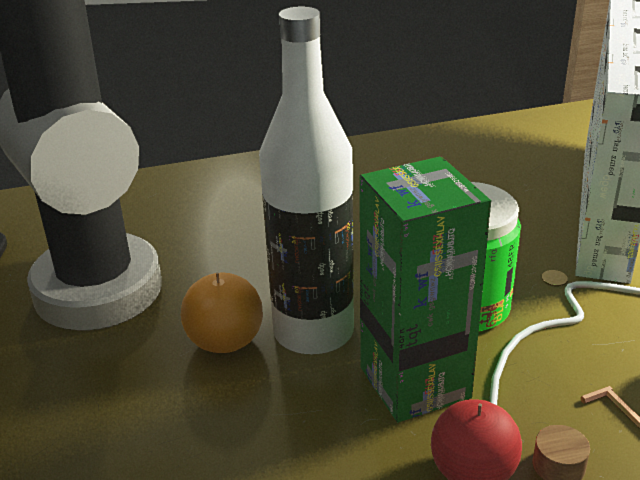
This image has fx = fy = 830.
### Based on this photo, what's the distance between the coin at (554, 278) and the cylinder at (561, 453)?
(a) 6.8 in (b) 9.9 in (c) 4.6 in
(b) 9.9 in

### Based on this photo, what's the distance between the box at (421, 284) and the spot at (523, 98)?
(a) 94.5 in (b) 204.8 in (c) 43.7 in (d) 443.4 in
(a) 94.5 in

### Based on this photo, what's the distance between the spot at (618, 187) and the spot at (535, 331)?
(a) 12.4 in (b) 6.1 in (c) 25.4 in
(b) 6.1 in

